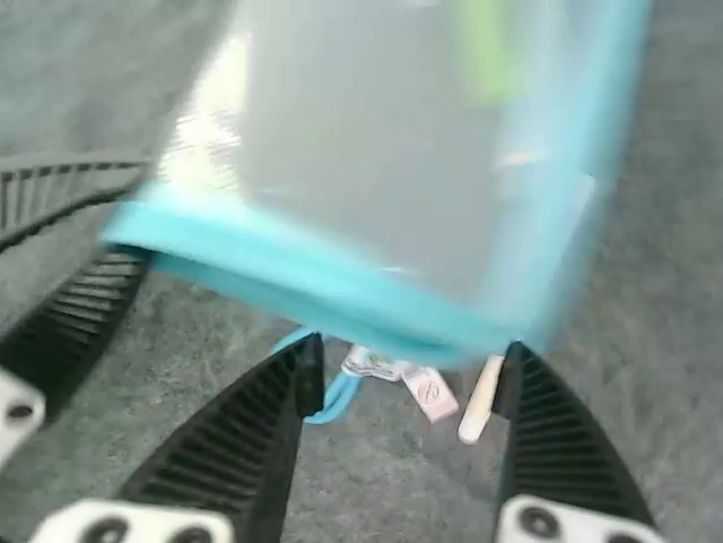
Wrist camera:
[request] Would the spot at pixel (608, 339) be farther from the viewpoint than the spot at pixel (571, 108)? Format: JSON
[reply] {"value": true}
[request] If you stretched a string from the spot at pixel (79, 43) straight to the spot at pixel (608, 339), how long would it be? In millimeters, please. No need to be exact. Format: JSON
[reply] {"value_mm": 277}
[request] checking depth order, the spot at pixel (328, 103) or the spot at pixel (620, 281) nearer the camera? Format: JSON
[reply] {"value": "spot at pixel (328, 103)"}
